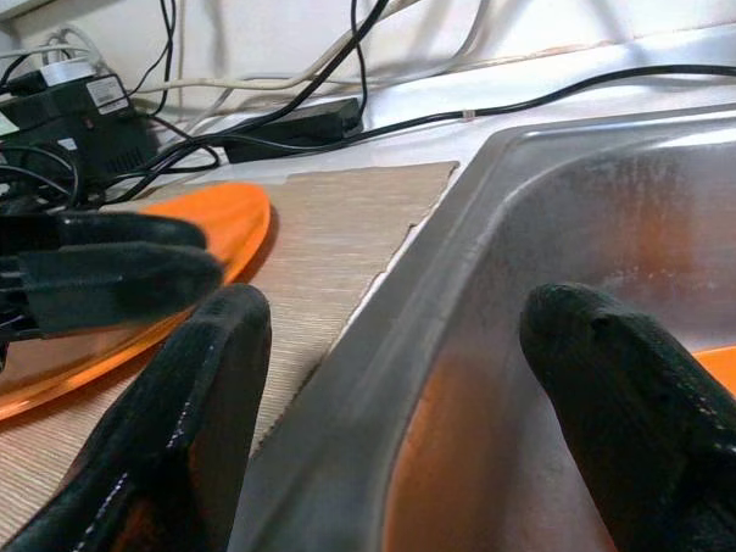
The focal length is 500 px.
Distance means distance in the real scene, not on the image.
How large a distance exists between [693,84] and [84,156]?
572mm

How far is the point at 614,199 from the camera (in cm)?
30.0

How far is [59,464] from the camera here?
0.16 meters

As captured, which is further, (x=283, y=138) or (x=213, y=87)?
(x=213, y=87)

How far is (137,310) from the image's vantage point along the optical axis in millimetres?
158

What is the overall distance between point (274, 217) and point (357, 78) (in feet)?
0.64

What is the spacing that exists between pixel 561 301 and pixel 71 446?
6.42 inches

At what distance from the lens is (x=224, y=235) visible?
282 millimetres

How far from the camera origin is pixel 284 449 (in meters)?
0.14

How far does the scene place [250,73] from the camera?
51.2 centimetres

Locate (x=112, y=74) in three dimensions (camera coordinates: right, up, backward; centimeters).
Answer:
(-29.4, 23.2, -54.9)

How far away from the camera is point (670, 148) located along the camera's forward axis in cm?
29.0

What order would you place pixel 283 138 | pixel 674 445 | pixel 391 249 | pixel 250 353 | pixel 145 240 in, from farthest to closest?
pixel 283 138 → pixel 391 249 → pixel 145 240 → pixel 250 353 → pixel 674 445

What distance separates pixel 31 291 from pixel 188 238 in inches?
2.72

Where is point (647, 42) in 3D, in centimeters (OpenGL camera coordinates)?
(21.0, 17.6, -36.5)

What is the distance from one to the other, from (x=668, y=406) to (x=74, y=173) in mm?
497

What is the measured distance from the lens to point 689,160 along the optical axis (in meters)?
0.29

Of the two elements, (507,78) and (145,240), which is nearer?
(145,240)

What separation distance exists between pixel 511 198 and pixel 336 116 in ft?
0.72

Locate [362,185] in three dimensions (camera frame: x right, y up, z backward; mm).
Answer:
(-4, 64, -342)

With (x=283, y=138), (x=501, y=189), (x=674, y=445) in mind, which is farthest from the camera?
(x=283, y=138)

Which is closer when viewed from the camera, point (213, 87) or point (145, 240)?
point (145, 240)

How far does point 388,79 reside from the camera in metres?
0.46
